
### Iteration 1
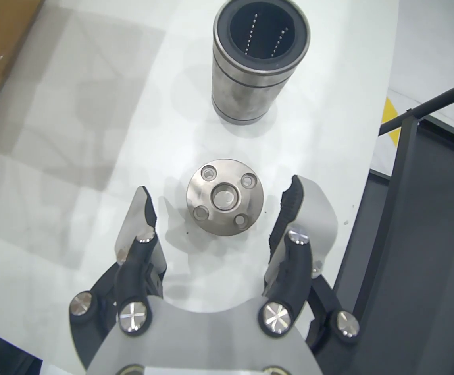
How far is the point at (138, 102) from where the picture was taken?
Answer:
15.9 centimetres
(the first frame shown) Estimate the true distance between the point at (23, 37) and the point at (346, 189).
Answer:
33.9 centimetres

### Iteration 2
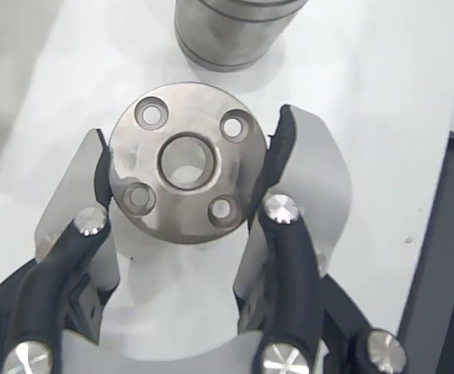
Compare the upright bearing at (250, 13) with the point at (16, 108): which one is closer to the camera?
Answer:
the upright bearing at (250, 13)
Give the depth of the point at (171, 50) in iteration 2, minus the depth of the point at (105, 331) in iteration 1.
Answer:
10.0 centimetres
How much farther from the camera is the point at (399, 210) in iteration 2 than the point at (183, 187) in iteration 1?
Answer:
2.5 centimetres

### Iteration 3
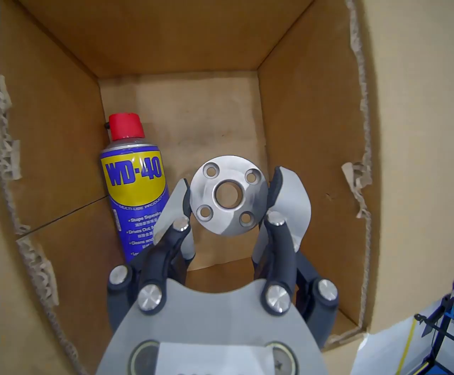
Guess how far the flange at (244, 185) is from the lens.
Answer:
11.1 centimetres
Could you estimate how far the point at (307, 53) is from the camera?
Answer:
14.9 centimetres
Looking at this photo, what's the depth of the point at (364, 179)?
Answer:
12.3 centimetres
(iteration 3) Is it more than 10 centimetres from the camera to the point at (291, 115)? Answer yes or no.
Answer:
yes
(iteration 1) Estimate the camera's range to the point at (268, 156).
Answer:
16.4 centimetres
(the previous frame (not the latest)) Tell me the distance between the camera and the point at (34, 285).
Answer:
7.2 centimetres
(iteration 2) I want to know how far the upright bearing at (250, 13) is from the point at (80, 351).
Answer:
10.1 centimetres
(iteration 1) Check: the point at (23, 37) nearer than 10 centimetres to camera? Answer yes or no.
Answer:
no
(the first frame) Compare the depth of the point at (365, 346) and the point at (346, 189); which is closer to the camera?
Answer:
the point at (346, 189)
